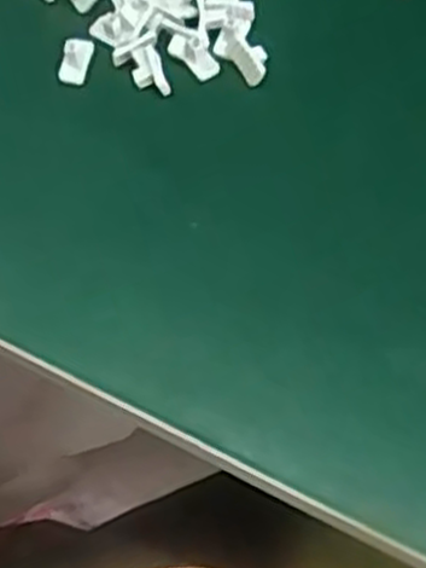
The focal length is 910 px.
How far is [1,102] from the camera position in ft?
1.259

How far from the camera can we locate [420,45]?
15.12 inches

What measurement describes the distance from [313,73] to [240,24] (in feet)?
0.116

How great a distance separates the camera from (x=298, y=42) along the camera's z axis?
385 millimetres

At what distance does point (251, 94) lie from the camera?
0.377 meters

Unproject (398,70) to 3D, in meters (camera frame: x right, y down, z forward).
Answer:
(0.076, -0.087, 0.380)

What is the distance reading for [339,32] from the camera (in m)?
0.389

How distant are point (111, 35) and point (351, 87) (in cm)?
10.0

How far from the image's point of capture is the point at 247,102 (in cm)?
37.6

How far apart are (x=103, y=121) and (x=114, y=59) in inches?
1.04

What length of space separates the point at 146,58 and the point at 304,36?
6.5cm

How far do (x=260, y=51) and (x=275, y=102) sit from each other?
0.85 inches

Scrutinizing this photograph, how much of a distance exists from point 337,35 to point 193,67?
0.202ft

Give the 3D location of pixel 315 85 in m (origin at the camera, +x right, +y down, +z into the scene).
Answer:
(0.042, -0.080, 0.378)

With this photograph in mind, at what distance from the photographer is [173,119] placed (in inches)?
14.84

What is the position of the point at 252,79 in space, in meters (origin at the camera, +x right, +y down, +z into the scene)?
(0.017, -0.082, 0.378)

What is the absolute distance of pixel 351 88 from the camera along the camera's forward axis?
1.237ft

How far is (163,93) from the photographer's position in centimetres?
38.1
